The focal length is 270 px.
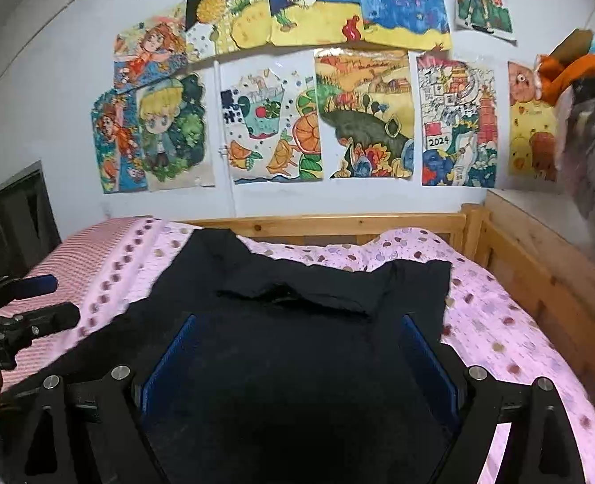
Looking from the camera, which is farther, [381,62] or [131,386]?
[381,62]

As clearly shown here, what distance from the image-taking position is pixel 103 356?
0.939ft

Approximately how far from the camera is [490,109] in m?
0.577

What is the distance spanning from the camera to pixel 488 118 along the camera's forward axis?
0.590m

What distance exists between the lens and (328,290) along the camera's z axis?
1.197ft

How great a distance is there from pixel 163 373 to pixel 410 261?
1.377 ft

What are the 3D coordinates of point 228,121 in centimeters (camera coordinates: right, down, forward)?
(-19.3, -33.8, 69.9)

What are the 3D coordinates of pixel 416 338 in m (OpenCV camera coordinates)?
(0.045, 0.036, 0.092)

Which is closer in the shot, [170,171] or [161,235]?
[161,235]

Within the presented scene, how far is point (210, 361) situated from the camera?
0.917 feet

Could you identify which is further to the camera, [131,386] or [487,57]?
[487,57]

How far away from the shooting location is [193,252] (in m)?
0.499

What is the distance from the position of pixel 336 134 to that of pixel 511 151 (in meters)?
0.551

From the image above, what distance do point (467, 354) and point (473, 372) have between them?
0.282 metres

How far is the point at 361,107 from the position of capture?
0.642m

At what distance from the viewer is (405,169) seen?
27.40 inches

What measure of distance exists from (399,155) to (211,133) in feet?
1.746
